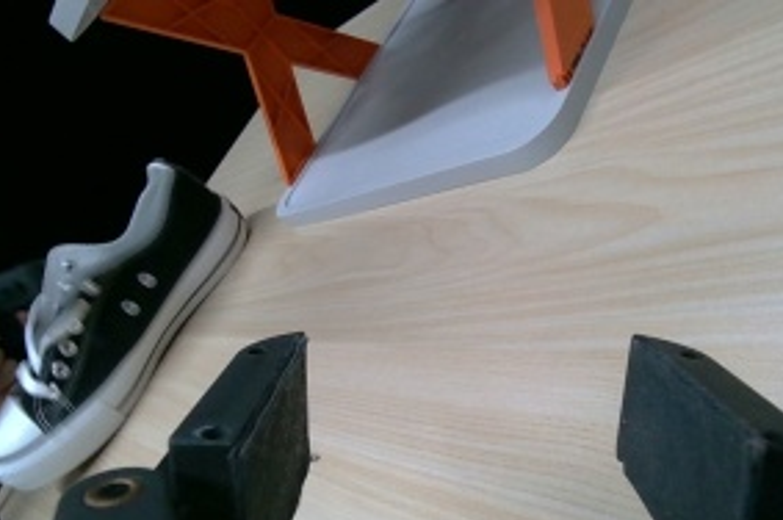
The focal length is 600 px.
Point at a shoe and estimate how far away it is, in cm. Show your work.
Location: (128, 286)
Edge pixels: (42, 292), (154, 369)
Apparent size = √((154 - 42)² + (369 - 292)²) = 136 px
True size ≈ 8.8 cm
Distance = focal length · true size / apparent size = 600 · 8.8 / 136 = 38.8 cm
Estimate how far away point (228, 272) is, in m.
0.457
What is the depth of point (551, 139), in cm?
24.8
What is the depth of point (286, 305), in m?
0.351
